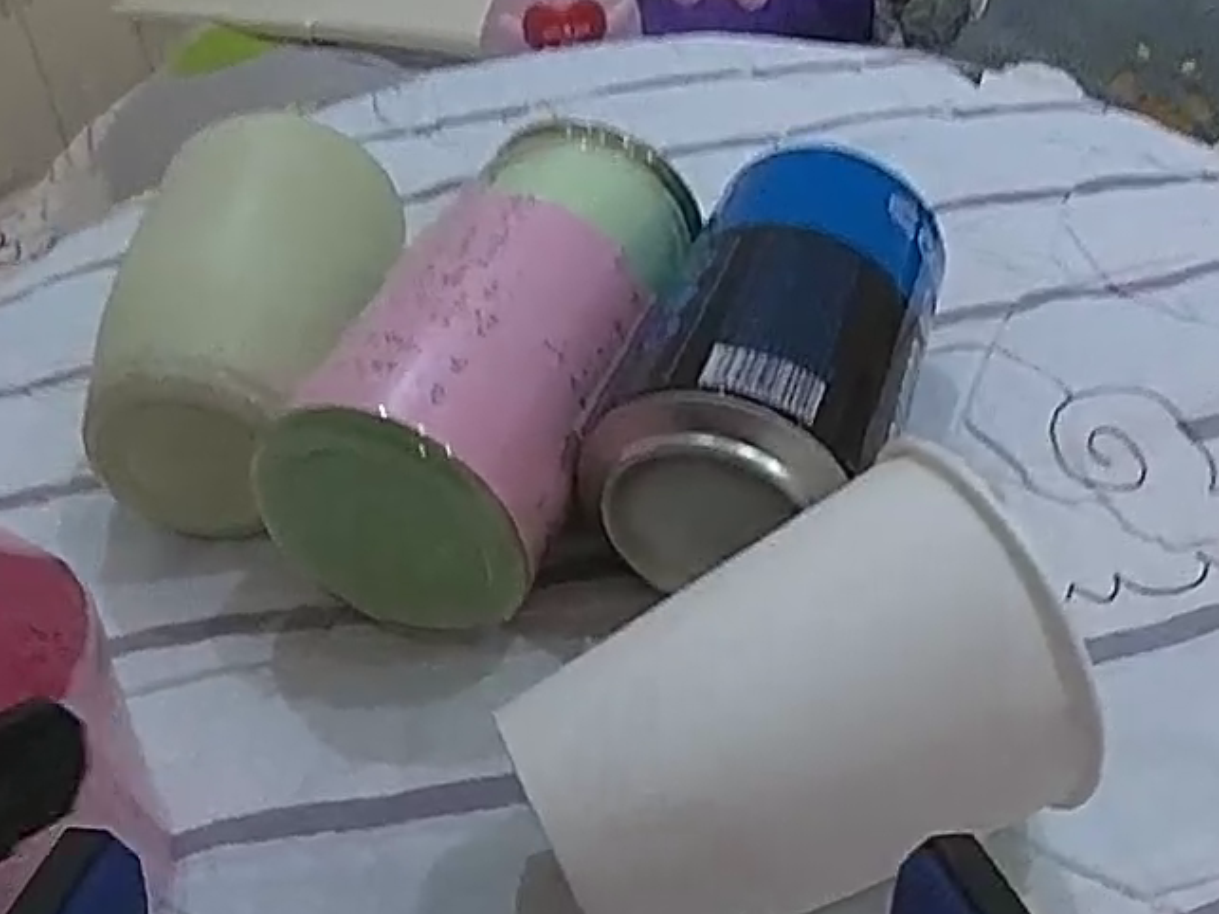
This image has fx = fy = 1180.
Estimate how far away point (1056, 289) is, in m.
0.322
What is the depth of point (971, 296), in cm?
32.5
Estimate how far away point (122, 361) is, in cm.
26.7
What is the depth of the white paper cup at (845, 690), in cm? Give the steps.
True span ≈ 8.6 cm
Edges: (546, 832), (1057, 590)
Apparent span = sqrt((1057 - 546)^2 + (832 - 590)^2) = 565 px
Depth = focal length * true span / apparent span = 1180 * 8.6 / 565 = 18.0 cm
